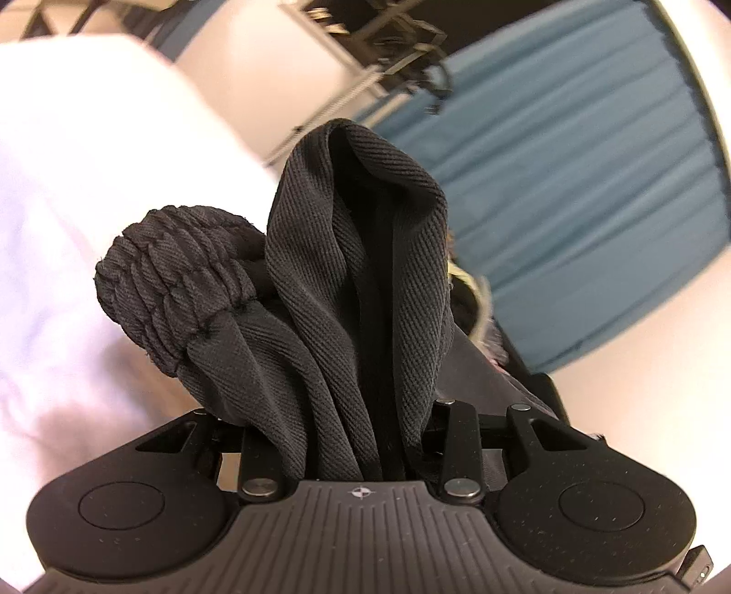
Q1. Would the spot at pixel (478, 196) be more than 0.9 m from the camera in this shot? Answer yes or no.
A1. yes

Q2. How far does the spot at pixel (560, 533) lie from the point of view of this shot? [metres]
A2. 0.04 m

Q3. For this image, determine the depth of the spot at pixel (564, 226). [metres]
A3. 1.34 m

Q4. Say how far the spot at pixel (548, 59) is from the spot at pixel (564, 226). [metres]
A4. 0.76 m

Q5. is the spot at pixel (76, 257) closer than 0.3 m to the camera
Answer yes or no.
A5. yes

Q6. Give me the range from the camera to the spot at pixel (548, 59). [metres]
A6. 0.97 m

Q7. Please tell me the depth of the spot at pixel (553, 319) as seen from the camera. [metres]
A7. 1.59 m

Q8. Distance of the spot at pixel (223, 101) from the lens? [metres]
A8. 1.26 m

